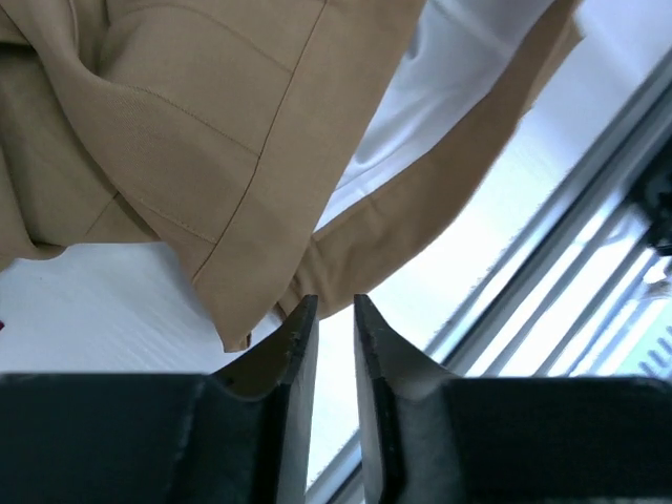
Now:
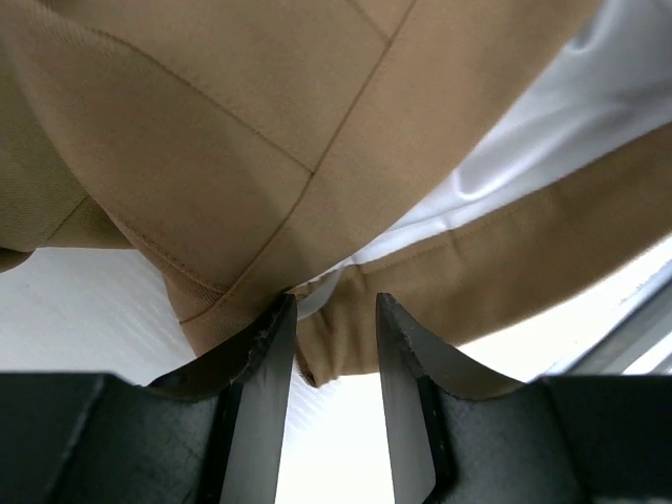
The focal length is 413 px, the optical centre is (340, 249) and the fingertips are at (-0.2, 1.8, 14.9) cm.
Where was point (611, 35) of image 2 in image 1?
[431, 46]
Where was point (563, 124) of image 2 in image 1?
[424, 107]
